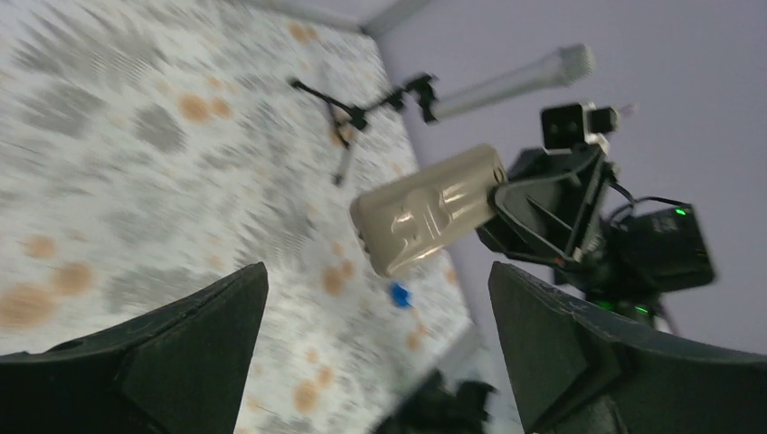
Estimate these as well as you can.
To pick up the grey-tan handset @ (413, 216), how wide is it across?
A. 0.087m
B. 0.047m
B
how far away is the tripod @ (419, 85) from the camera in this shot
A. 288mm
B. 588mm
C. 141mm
B
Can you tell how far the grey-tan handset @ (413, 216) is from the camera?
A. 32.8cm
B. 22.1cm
B
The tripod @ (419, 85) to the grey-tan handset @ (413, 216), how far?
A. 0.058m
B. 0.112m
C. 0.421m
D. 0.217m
C
